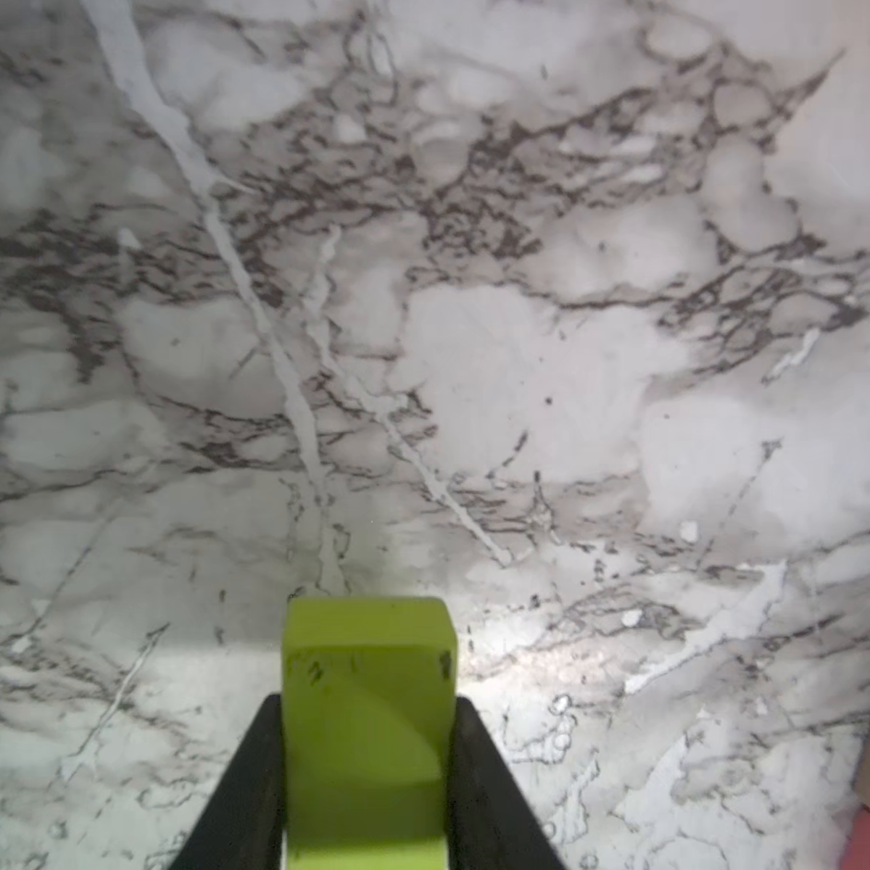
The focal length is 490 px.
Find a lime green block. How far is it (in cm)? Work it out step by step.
Pixel: (365, 650)
Opposite edges: (283, 734), (450, 734)
Span in the image = 450 − 283 = 167 px
Actual span ≈ 2.8 cm
Distance = focal length × actual span / span in the image = 490 × 2.8 / 167 = 8.2 cm
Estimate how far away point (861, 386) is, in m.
0.11
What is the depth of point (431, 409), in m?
0.11
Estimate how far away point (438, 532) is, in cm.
11.2
